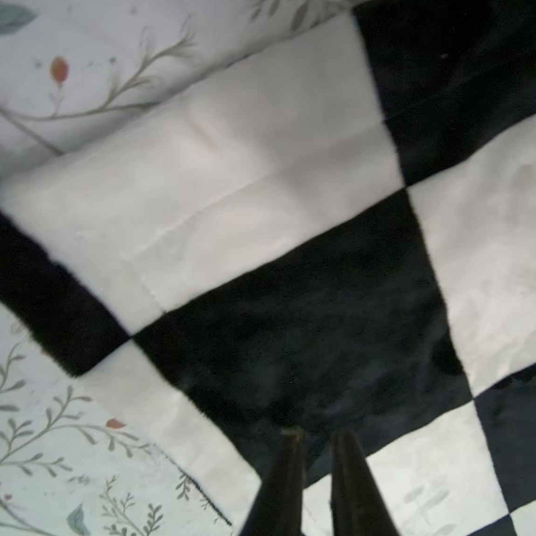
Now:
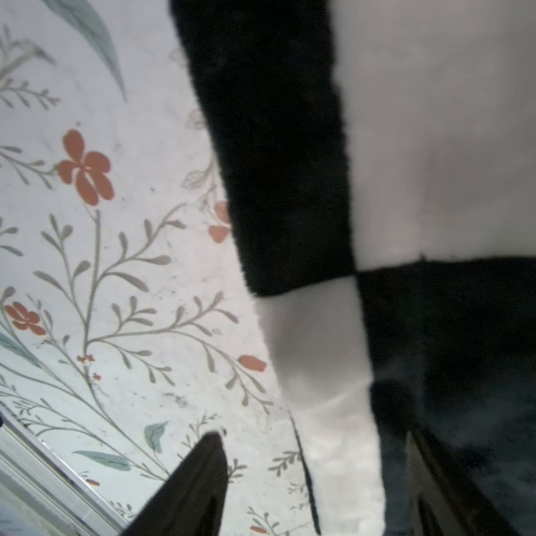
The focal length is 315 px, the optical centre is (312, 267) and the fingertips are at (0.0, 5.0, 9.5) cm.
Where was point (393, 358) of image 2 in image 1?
[182, 372]
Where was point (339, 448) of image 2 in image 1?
[195, 448]
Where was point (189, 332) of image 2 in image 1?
[62, 424]
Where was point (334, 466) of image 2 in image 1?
[202, 464]
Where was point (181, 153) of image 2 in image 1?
[1, 317]
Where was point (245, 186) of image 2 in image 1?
[34, 322]
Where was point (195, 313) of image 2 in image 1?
[60, 408]
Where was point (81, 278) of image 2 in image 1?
out of view
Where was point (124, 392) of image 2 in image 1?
[36, 497]
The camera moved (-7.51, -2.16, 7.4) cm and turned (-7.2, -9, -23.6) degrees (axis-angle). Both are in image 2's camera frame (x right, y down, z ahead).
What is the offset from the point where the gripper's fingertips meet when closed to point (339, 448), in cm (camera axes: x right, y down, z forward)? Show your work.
Same point in image 1: (195, 448)
Lens distortion: small
Corrected for the turn = (195, 448) rotated by (7.2, 9, 23.6) degrees = (204, 347)
Parallax in x = 204 - 339 = -135 px
Pixels from centre = 204 - 312 = -108 px
Depth = (focal length * move right - pixels from centre * move ahead) / parallax = (315 * (-7.51) - (-108) * 7.4) / (-135) = (-2365.65 - (-799.2)) / (-135) = -1566.45 / (-135) = 11.6 cm
Right of the camera: about 1.0 cm
Down from the camera: about 6.2 cm
From the fingertips = (right, down, depth) - fingertips = (1.0, 6.2, 11.6) - (0.0, 5.0, 9.5) = (1.0, 1.2, 2.1) cm
Between the fingers? no
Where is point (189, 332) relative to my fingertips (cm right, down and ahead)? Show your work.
Same point in image 1: (62, 424)
Lens distortion: small
Corrected for the turn = (62, 424) rotated by (7.2, 9, 23.6) degrees = (112, 278)
Parallax in x = 112 - 189 = -77 px
Pixels from centre = 112 - 312 = -200 px
Depth = (focal length * move right - pixels from centre * move ahead) / parallax = (315 * (-7.51) - (-200) * 7.4) / (-77) = (-2365.65 - (-1480)) / (-77) = -885.65 / (-77) = 11.5 cm
Right of the camera: about -4.5 cm
Down from the camera: about 2.2 cm
From the fingertips = (right, down, depth) - fingertips = (-4.5, 2.2, 11.5) - (0.0, 5.0, 9.5) = (-4.5, -2.8, 2.0) cm
Between the fingers? no
